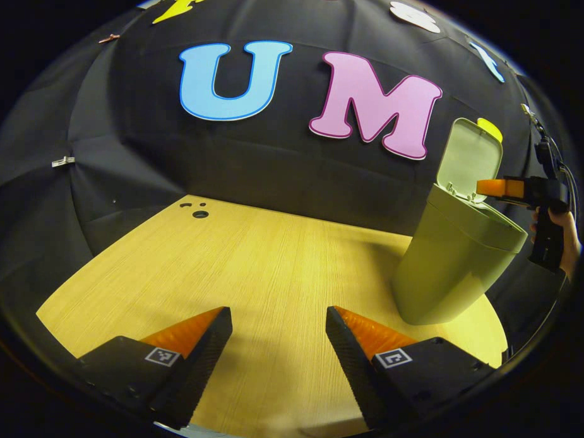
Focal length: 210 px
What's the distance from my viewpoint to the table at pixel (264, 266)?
46.2 centimetres.
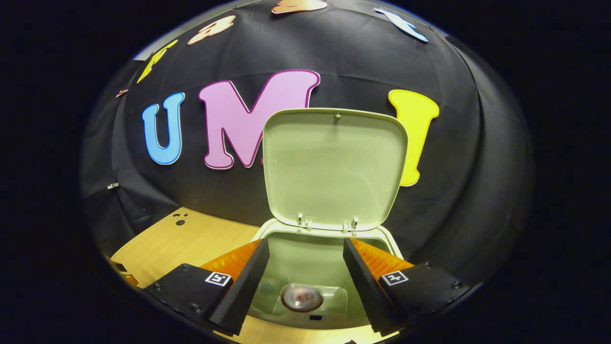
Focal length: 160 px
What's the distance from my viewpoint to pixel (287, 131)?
18.6 centimetres.
